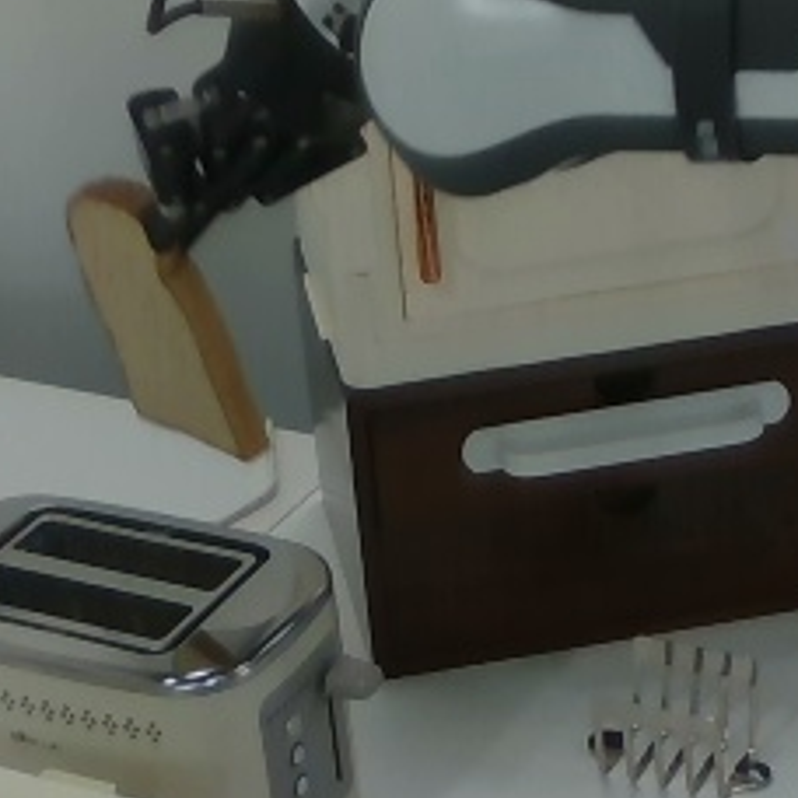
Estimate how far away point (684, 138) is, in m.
0.713
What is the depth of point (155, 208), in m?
1.020
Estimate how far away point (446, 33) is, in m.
0.735
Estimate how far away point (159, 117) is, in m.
0.941
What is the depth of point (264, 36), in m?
0.912
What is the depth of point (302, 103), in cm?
92.0
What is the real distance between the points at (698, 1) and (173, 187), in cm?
35.4
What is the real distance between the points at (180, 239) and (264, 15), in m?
0.159
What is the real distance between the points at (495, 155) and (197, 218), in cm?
31.1
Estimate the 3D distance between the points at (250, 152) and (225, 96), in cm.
3.5
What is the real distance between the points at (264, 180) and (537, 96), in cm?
29.4
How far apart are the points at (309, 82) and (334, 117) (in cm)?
2.3
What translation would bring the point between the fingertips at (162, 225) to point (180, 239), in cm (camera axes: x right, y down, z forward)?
0.9, 0.7, -0.3
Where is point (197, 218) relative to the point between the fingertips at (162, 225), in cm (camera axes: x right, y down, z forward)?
1.9, -0.1, -1.5
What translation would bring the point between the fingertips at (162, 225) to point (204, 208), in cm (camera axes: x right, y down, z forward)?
2.2, -0.5, -2.0
